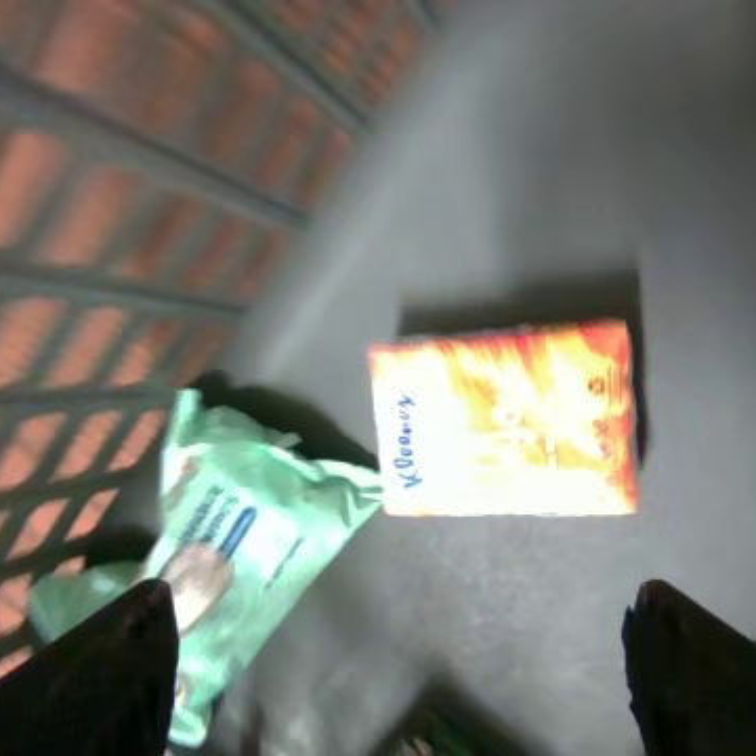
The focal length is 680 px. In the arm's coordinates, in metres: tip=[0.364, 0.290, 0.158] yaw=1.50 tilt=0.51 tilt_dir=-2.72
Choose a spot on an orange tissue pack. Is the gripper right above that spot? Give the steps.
Orange tissue pack: at (507, 416)
Spot straight below the gripper: (482, 495)
Error right in the picture: about 0.006 m
Error up in the picture: about 0.023 m
Picture right, in the arm's axes = (cos(yaw), sin(yaw)) = (cos(1.50), sin(1.50)) = (0.071, 0.997)
Picture up, in the arm's axes = (-sin(yaw), cos(yaw)) = (-0.997, 0.071)
Move = error right * picture right + error up * picture up = 0.006 * (0.071, 0.997) + 0.023 * (-0.997, 0.071) = (-0.023, 0.008) m
Goal = tip + move = (0.364, 0.290) + (-0.023, 0.008) = (0.341, 0.298) m
Length of the move = sqrt((-0.023)^2 + 0.008^2) = 0.024 m
Lined up (within 0.02 m)? 0.024 >= 0.02, so no
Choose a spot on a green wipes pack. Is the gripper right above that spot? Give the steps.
Green wipes pack: at (223, 534)
Spot straight below the gripper: (482, 495)
Error right in the picture: about -0.081 m
Error up in the picture: about -0.017 m
Picture right, in the arm's axes = (cos(yaw), sin(yaw)) = (cos(1.50), sin(1.50)) = (0.071, 0.997)
Picture up, in the arm's axes = (-sin(yaw), cos(yaw)) = (-0.997, 0.071)
Move = error right * picture right + error up * picture up = -0.081 * (0.071, 0.997) + (-0.017) * (-0.997, 0.071) = (0.011, -0.082) m
Goal = tip + move = (0.364, 0.290) + (0.011, -0.082) = (0.375, 0.208) m
Length of the move = sqrt(0.011^2 + (-0.082)^2) = 0.083 m
Lined up (within 0.02 m)? 0.083 >= 0.02, so no
